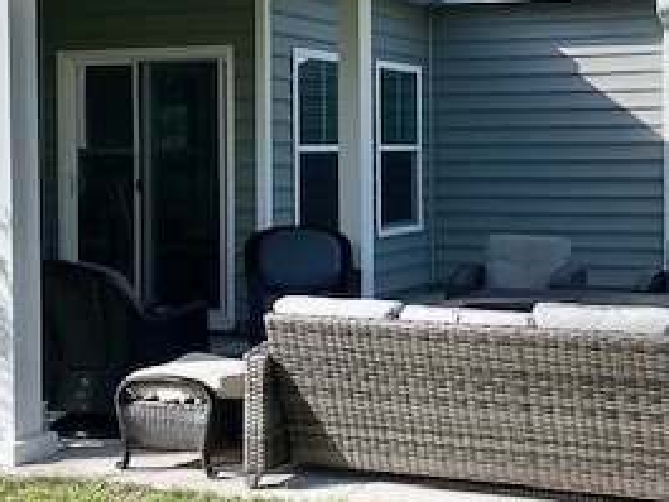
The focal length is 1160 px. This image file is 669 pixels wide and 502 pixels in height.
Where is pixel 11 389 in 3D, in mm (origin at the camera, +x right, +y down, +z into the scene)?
(-1370, 589, 5339)

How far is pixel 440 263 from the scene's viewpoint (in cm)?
1110

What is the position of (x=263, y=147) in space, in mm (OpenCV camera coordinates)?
(-505, -763, 8675)

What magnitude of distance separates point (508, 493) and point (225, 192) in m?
4.80

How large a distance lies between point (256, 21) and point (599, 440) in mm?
5208

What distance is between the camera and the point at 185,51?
898cm

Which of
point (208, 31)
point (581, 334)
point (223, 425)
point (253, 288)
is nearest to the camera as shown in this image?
point (581, 334)

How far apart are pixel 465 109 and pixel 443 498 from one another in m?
6.66

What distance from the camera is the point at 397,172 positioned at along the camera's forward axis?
34.6ft

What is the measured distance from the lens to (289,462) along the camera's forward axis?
4.95 meters

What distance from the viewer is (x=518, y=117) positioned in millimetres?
10530

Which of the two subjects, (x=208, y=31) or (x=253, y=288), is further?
(x=208, y=31)

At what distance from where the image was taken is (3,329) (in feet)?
17.5

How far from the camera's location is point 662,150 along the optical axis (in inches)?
388

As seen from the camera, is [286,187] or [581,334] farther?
[286,187]

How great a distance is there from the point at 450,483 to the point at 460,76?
21.7 feet

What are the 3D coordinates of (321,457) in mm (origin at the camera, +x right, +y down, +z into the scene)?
(-41, 839, 4868)

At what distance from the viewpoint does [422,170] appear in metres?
10.9

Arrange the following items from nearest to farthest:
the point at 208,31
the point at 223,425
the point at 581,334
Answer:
the point at 581,334
the point at 223,425
the point at 208,31

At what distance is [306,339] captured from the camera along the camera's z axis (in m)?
4.74

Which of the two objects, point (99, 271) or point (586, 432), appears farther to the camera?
point (99, 271)

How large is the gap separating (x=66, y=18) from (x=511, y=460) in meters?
6.16

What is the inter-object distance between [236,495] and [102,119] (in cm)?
516
